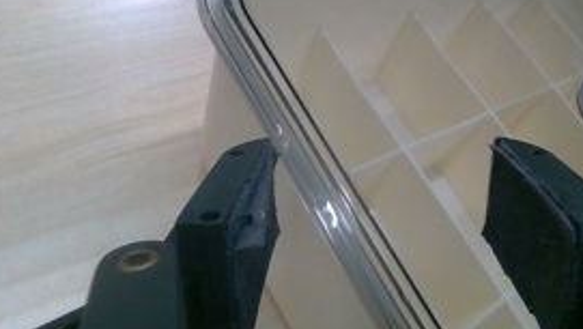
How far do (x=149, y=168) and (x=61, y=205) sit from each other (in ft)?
0.111

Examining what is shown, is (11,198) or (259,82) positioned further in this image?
(11,198)

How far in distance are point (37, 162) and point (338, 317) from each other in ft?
0.431

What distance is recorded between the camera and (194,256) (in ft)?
0.240

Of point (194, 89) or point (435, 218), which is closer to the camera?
point (435, 218)

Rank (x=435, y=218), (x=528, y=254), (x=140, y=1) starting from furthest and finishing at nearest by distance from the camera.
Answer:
1. (x=140, y=1)
2. (x=435, y=218)
3. (x=528, y=254)

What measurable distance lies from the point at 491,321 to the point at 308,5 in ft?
0.419

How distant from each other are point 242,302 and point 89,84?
0.161 metres

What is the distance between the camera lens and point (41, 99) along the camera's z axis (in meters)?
0.196

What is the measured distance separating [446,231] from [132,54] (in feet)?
0.521

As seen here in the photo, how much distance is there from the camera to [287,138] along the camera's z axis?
0.105 m

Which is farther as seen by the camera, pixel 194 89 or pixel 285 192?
pixel 194 89

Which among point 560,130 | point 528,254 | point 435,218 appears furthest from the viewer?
point 560,130

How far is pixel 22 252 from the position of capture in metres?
0.168

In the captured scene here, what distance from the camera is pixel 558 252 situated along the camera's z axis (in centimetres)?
6.8

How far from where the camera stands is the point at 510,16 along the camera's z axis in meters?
0.234

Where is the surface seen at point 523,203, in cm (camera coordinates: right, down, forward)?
(4.0, 0.7, 7.7)

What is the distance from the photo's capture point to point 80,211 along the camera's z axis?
0.589 ft

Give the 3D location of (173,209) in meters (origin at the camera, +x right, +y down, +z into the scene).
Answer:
(-0.046, 0.018, 0.190)

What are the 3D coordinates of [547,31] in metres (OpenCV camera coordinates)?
(0.140, -0.073, 0.239)

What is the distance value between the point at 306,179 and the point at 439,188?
14.1 cm

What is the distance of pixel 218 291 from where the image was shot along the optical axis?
2.94 inches

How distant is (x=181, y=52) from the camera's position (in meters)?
0.230
